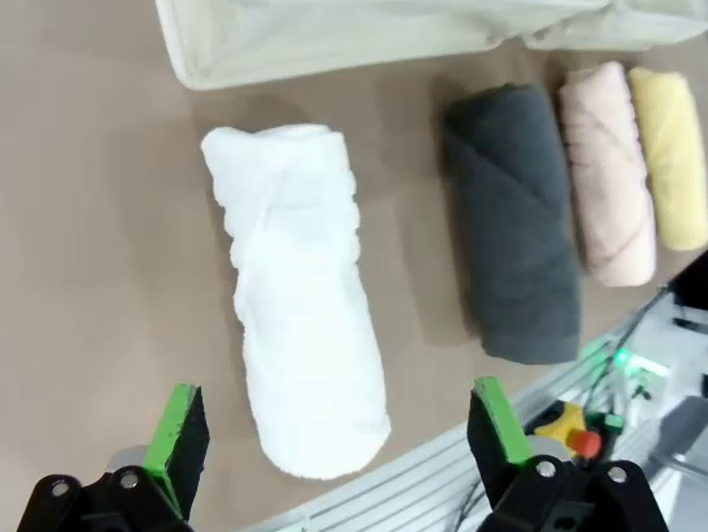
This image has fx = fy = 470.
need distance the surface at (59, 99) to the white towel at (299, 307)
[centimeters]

20 centimetres

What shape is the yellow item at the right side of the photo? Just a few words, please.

A rolled-up, roughly cylindrical shape

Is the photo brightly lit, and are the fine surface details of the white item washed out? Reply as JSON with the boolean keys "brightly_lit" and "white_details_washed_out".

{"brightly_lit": true, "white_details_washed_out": true}

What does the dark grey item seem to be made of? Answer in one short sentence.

It seems to be made of soft fabric.

